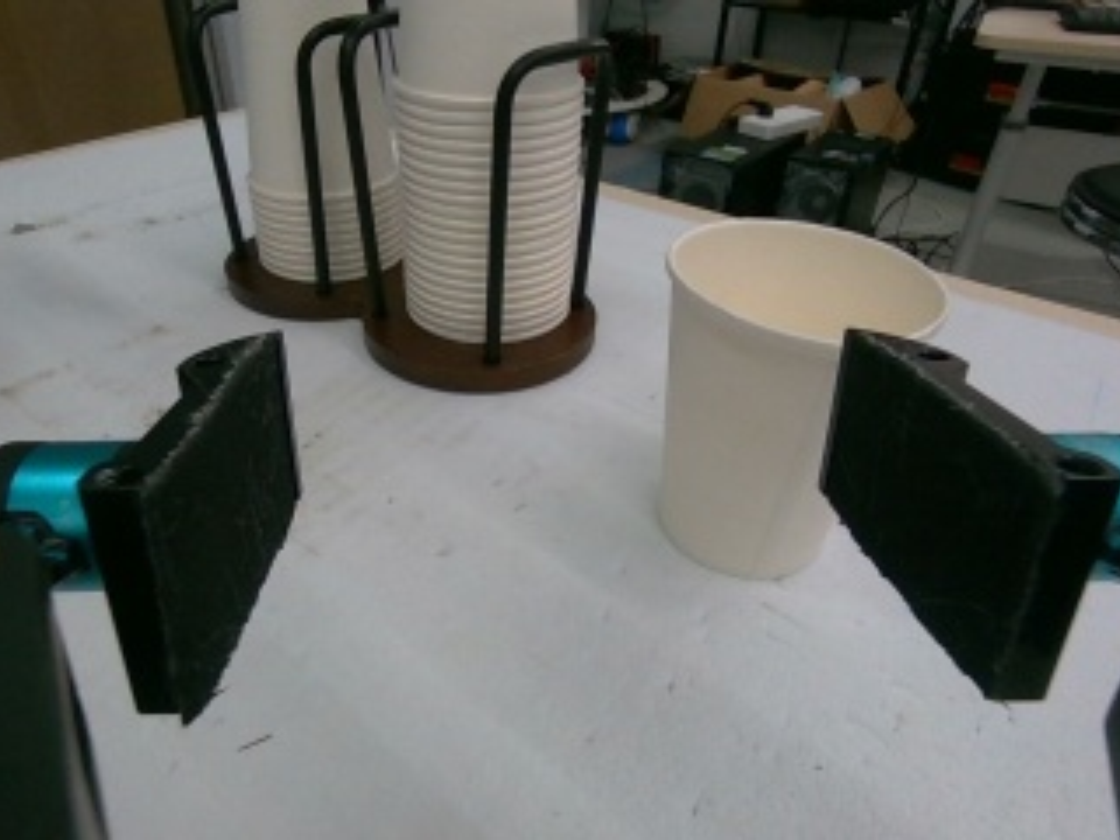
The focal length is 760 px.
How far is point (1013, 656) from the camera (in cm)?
6.8
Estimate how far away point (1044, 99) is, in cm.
210.7
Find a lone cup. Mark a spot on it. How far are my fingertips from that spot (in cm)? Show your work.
Where the fingertips would meet: at (560, 463), depth ~ 11.2 cm
Lone cup: at (782, 397), depth ~ 18.9 cm
Forward = object depth - fingertip depth = 18.9 - 11.2 = 7.7 cm
Right of the fingertips ~ 6.1 cm
Down from the fingertips ~ -1.2 cm
Straight-line distance = sqrt(forward**2 + right**2 + down**2) = sqrt(7.7**2 + 6.1**2 + (-1.2)**2) = 9.9 cm
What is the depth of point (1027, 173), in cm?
155.2
